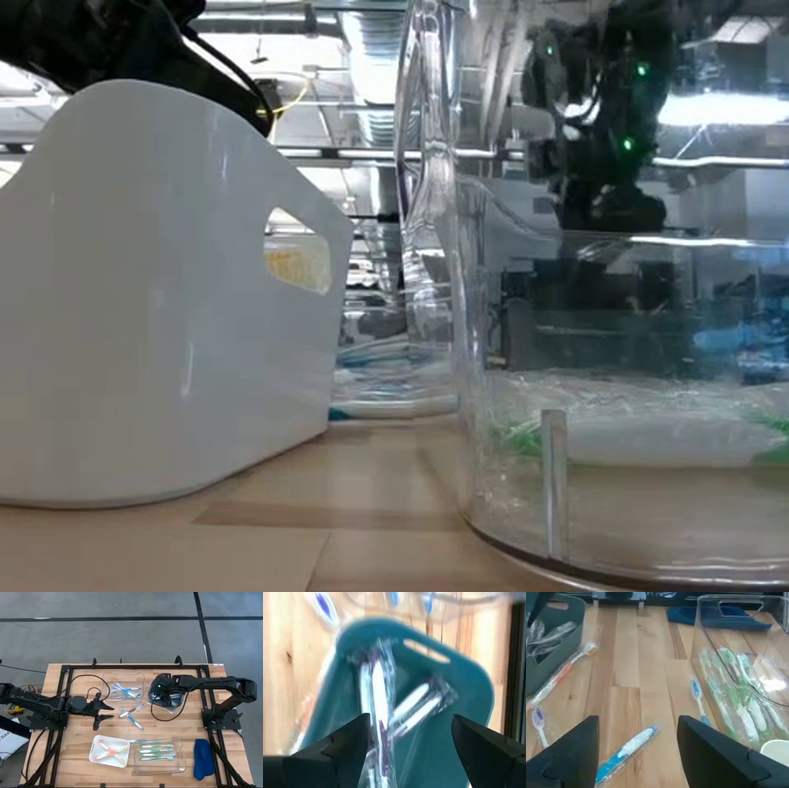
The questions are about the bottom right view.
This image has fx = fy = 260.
How far must the end effector travel sideways and vertically to aim directly at the loose light blue toothbrush at column 625, row 751, in inches? Roughly is fine. -> 0 to the left, then 5 down
Looking down the gripper's axis, how far ahead of the tips is the loose light blue toothbrush at column 625, row 751, in inches? Roughly is fine. Number only. -> 7
